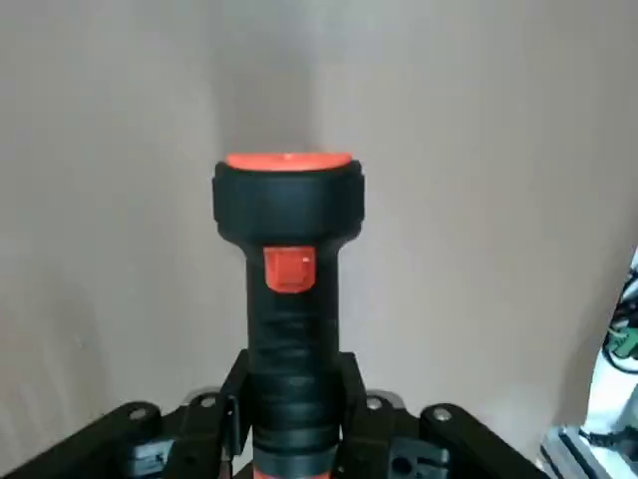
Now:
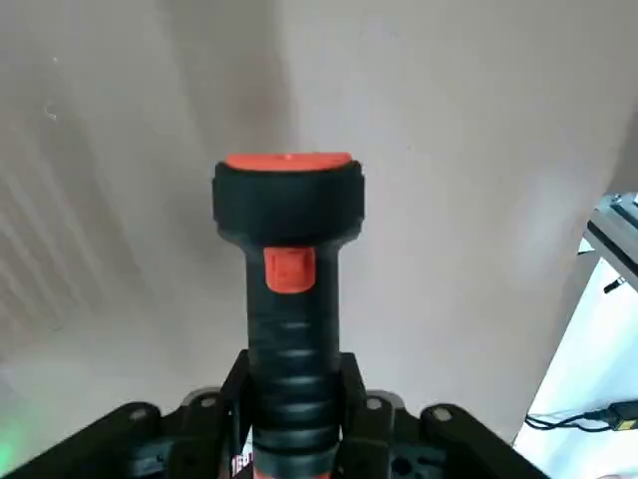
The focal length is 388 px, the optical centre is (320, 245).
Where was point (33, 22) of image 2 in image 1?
[84, 278]
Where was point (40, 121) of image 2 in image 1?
[66, 341]
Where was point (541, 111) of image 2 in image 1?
[491, 359]
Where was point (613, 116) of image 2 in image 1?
[550, 366]
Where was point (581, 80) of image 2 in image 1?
[521, 340]
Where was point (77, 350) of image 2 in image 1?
out of view
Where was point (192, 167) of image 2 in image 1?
[190, 382]
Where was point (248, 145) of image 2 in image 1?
hidden
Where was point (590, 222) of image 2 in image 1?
[542, 445]
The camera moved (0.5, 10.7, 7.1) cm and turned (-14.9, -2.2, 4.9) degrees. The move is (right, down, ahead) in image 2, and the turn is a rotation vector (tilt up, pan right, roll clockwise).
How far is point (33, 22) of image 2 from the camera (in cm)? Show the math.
Match in image 1: (84, 278)
Lens distortion: small
Without the rotation = (84, 278) rotated by (14.9, 2.2, -4.9) degrees = (102, 196)
Shift in y = 196 − 22 = 174 px
Pixels from centre = 196 − 245 = -49 px
Depth = (focal length × move down − pixels from centre × move ahead) ÷ shift = (388 × 10.7 − (-49) × 7.1) ÷ 174 = (4151.6 − (-347.9)) ÷ 174 = 4499.5 ÷ 174 = 25.9 cm
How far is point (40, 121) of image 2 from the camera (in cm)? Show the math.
Match in image 1: (66, 341)
Lens distortion: small
Without the rotation = (66, 341) rotated by (14.9, 2.2, -4.9) degrees = (100, 257)
Shift in y = 257 − 121 = 136 px
Pixels from centre = 257 − 245 = 12 px
Depth = (focal length × move down − pixels from centre × move ahead) ÷ shift = (388 × 10.7 − 12 × 7.1) ÷ 136 = (4151.6 − 85.2) ÷ 136 = 4066.4 ÷ 136 = 29.9 cm
